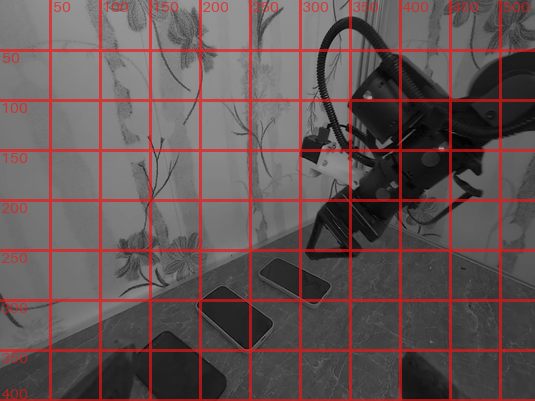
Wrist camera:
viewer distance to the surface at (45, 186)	43.2 cm
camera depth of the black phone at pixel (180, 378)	38.4 cm
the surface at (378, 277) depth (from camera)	57.6 cm
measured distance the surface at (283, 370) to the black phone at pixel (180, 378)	15.4 cm
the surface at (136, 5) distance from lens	44.2 cm
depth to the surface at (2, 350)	44.8 cm
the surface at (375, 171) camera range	30.8 cm
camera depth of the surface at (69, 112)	42.5 cm
